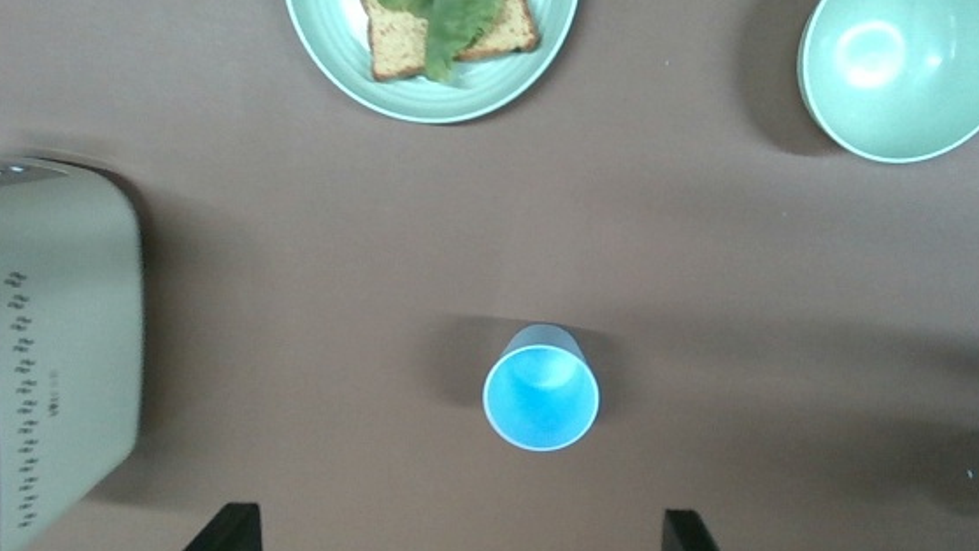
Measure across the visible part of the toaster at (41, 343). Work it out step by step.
Real size: about 25.1 cm
Edges: (41, 160), (41, 530)
Size in pixels = 530 - 160 = 370 px
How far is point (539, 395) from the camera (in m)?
0.526
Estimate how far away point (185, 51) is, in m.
0.490
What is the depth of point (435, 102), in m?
0.483
